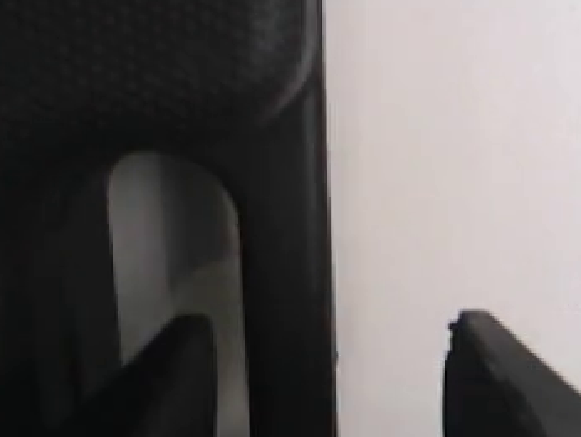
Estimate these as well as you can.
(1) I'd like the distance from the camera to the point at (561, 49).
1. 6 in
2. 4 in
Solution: 1.
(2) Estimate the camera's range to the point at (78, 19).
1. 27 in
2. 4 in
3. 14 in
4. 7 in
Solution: 2.
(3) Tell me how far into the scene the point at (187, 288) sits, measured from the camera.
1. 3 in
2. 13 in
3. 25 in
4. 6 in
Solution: 4.
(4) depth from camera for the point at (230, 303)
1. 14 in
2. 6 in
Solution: 2.
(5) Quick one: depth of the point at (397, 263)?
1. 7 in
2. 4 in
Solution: 1.
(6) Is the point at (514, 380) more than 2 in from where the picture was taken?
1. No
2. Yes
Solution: 2.
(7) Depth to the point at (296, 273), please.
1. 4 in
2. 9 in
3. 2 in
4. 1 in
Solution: 1.
